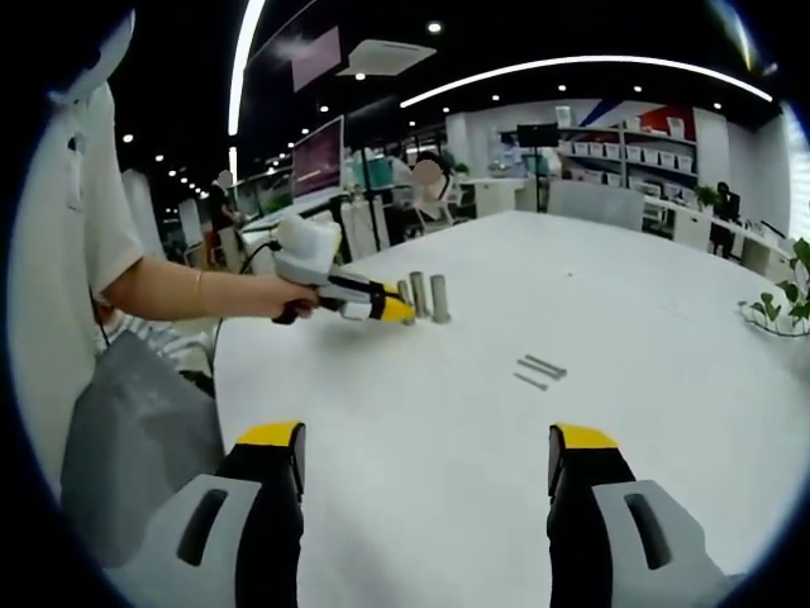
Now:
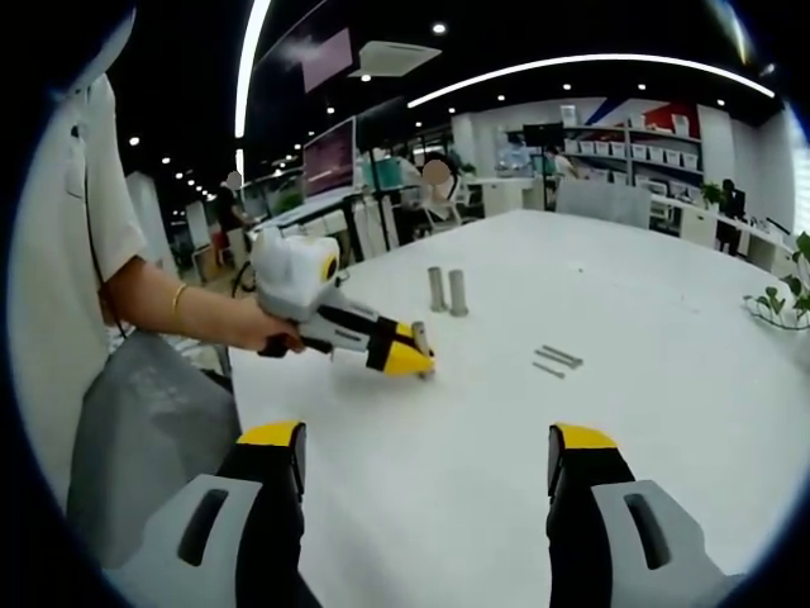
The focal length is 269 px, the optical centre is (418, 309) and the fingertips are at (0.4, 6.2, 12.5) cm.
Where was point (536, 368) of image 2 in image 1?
[517, 379]
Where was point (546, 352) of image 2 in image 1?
[529, 362]
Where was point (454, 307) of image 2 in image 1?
[436, 313]
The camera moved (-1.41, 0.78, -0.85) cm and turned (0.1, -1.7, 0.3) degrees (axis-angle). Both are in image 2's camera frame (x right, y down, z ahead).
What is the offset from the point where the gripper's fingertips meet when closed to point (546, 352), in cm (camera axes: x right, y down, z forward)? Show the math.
Match in image 1: (529, 362)
Lens distortion: too large to triangulate
Depth by eye ≈ 27.8 cm
Right of the camera ≈ 14.5 cm
Down from the camera ≈ 5.0 cm
Offset = (right, down, depth) - fingertips = (14.5, 5.0, 27.8) - (0.4, 6.2, 12.5) = (14.1, -1.2, 15.3) cm
Between the fingers? no
